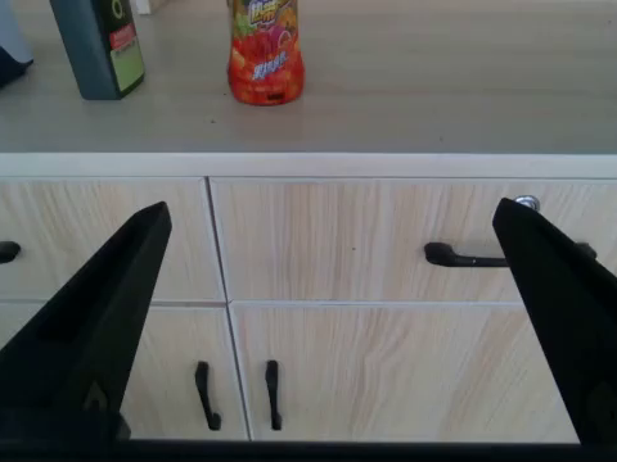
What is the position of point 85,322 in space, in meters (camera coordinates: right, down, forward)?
(-0.043, 0.018, 0.079)

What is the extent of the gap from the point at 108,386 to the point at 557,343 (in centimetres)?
9.5

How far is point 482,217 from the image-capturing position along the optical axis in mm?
347

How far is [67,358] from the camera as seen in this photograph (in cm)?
7.0

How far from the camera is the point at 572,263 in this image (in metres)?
0.09

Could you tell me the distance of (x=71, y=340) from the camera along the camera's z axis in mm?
74

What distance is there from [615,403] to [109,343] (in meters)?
0.10

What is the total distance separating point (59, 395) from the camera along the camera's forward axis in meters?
0.07

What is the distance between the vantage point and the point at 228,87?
39.1 cm

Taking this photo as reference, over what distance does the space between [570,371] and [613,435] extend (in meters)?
0.01

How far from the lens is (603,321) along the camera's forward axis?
0.258ft

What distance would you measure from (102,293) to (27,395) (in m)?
0.03

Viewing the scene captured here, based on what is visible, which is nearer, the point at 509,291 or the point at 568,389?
the point at 568,389

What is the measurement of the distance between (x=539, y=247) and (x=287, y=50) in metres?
0.29

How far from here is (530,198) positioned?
1.086ft

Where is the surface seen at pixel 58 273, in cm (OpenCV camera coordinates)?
(-23.6, 4.1, 39.0)

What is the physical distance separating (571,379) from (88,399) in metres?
0.10

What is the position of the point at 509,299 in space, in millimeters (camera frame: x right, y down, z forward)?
(200, 68, 414)

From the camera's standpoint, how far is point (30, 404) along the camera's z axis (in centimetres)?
6.2
